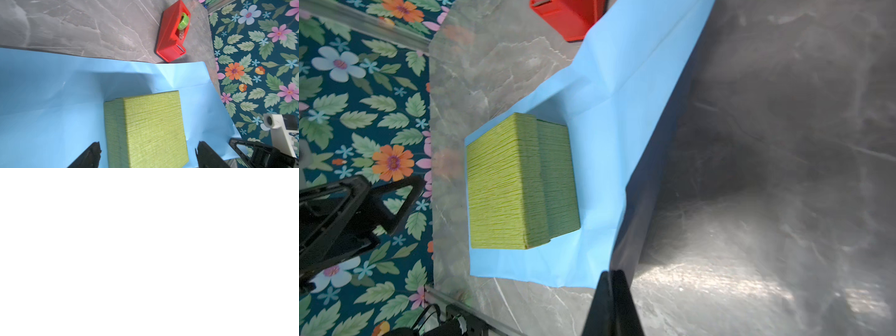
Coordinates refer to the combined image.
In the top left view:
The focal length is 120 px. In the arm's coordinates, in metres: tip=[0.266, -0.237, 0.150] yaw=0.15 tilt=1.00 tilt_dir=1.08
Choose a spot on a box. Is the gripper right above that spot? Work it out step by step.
Box: pixel (147, 135)
Spot straight below the gripper: (90, 133)
Offset right in the image ≈ 0.054 m
Offset up in the image ≈ -0.001 m
Image right, in the arm's axes = (cos(yaw), sin(yaw)) = (cos(0.15), sin(0.15)) = (0.989, 0.149)
Image up, in the arm's axes = (-sin(yaw), cos(yaw)) = (-0.149, 0.989)
Move = offset right × image right + offset up × image up = 0.054 × (0.989, 0.149) + (-0.001) × (-0.149, 0.989) = (0.054, 0.007) m
New position = tip + move = (0.266, -0.237) + (0.054, 0.007) = (0.320, -0.230) m
Distance to move = √(0.054² + 0.007²) = 0.054 m
Lined up (within 0.02 m)? 0.054 ≥ 0.02, so no
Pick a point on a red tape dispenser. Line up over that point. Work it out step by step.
Red tape dispenser: pixel (173, 31)
Spot straight below the gripper: (90, 133)
Offset right in the image ≈ 0.156 m
Offset up in the image ≈ 0.220 m
Image right, in the arm's axes = (cos(yaw), sin(yaw)) = (cos(0.15), sin(0.15)) = (0.989, 0.149)
Image up, in the arm's axes = (-sin(yaw), cos(yaw)) = (-0.149, 0.989)
Move = offset right × image right + offset up × image up = 0.156 × (0.989, 0.149) + 0.220 × (-0.149, 0.989) = (0.122, 0.241) m
New position = tip + move = (0.266, -0.237) + (0.122, 0.241) = (0.388, 0.004) m
Distance to move = √(0.122² + 0.241²) = 0.270 m
Lined up to begin with (within 0.02 m)? 0.270 ≥ 0.02, so no
